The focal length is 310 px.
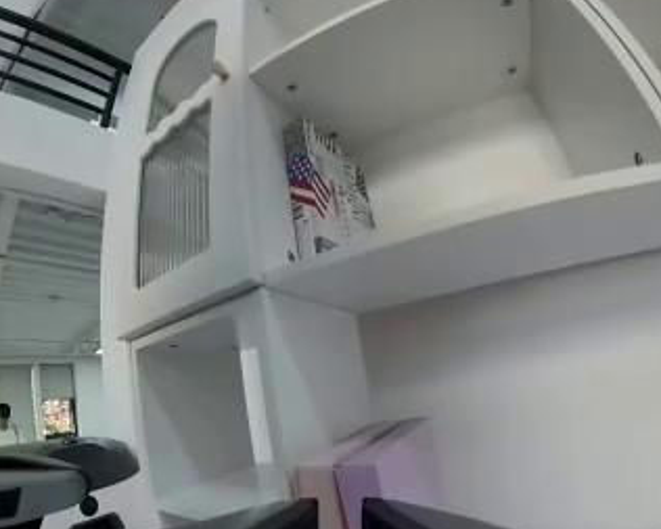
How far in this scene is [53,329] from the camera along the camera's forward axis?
3.33 meters

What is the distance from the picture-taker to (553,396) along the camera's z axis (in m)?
0.37

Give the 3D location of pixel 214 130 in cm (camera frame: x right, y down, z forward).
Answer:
(-15.1, -18.0, 41.2)

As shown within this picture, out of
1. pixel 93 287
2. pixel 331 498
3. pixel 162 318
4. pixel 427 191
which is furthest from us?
pixel 93 287

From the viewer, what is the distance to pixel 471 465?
39.5cm

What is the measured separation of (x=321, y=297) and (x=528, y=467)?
398mm

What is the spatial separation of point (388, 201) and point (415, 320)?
21.2 cm

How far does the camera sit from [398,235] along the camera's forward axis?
10.41 inches

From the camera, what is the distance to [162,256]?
414 millimetres

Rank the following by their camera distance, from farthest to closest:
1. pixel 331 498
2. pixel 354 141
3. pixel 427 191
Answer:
pixel 354 141
pixel 427 191
pixel 331 498

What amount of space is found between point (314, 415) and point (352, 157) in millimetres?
478

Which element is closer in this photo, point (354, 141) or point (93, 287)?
point (354, 141)

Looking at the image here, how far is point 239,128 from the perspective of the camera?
1.261ft

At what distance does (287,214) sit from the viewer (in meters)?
0.41

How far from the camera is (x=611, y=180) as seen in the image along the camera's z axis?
0.19 metres

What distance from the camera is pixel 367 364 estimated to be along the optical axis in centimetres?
52.6

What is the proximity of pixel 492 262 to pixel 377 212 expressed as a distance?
10.11 inches

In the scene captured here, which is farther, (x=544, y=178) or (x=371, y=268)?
(x=544, y=178)

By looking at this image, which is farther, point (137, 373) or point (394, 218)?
point (394, 218)

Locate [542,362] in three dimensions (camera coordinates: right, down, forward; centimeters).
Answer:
(31.3, 13.0, 39.2)

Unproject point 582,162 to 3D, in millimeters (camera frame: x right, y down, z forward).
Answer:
(338, -160, 372)

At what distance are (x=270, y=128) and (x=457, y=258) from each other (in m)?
0.30

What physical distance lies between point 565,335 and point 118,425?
1.50m
